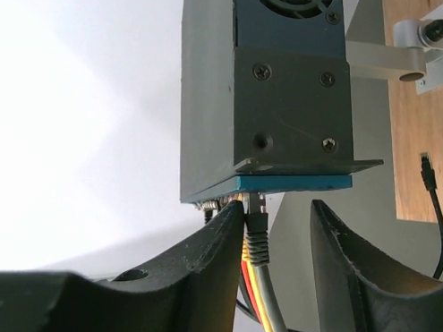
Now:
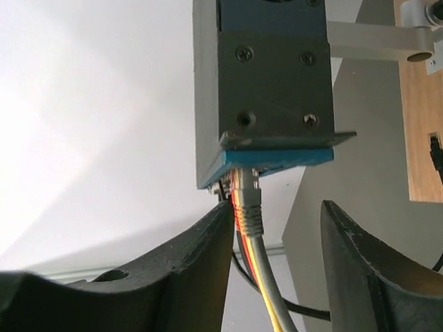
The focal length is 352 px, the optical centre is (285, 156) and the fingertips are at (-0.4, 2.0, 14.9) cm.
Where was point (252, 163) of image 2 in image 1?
[266, 189]
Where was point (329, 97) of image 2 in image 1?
[349, 121]
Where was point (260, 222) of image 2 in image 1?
[266, 249]
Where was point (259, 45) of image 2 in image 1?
[278, 63]
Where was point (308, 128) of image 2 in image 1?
[327, 153]
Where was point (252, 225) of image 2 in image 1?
[258, 252]
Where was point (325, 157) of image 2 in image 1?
[343, 184]
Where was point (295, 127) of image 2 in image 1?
[314, 152]
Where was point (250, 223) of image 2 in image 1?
[255, 250]
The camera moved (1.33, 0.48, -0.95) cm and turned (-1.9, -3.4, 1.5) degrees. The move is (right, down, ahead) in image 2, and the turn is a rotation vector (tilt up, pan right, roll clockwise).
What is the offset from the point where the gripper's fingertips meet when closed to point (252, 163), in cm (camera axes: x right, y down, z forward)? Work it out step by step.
Match in image 1: (266, 189)
Lens distortion: small
Without the rotation = (266, 189) rotated by (1.9, 3.4, -1.5) degrees = (288, 177)
Parallax in x = 288 - 252 = 36 px
Pixels from centre = 288 - 285 = 3 px
Depth = (focal length × move right - pixels from centre × move ahead) / parallax = (352 × 1.33 - 3 × (-0.95)) / 36 = (468.16 - (-2.85)) / 36 = 471.01 / 36 = 13.1 cm
Right of the camera = (x - centre x) × depth / focal length = (252 - 285) × 13.1 / 352 = -1.2 cm
Down from the camera = (y - centre y) × depth / focal length = (163 - 156) × 13.1 / 352 = 0.3 cm
Offset = (right, down, depth) - fingertips = (-1.2, 0.3, 13.1) - (-0.4, 2.0, 14.9) = (-0.8, -1.7, -1.8) cm
Between the fingers? no
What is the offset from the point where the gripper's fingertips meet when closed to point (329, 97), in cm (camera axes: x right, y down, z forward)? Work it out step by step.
Match in image 1: (349, 121)
Lens distortion: small
Without the rotation = (349, 121) rotated by (1.9, 3.4, -1.5) degrees = (370, 107)
Parallax in x = 370 - 329 = 41 px
Pixels from centre = 370 - 285 = 85 px
Depth = (focal length × move right - pixels from centre × move ahead) / parallax = (352 × 1.33 - 85 × (-0.95)) / 41 = (468.16 - (-80.75)) / 41 = 548.91 / 41 = 13.4 cm
Right of the camera = (x - centre x) × depth / focal length = (329 - 285) × 13.4 / 352 = 1.7 cm
Down from the camera = (y - centre y) × depth / focal length = (97 - 156) × 13.4 / 352 = -2.2 cm
Offset = (right, down, depth) - fingertips = (1.7, -2.2, 13.4) - (-0.4, 2.0, 14.9) = (2.1, -4.2, -1.5) cm
Between the fingers? no
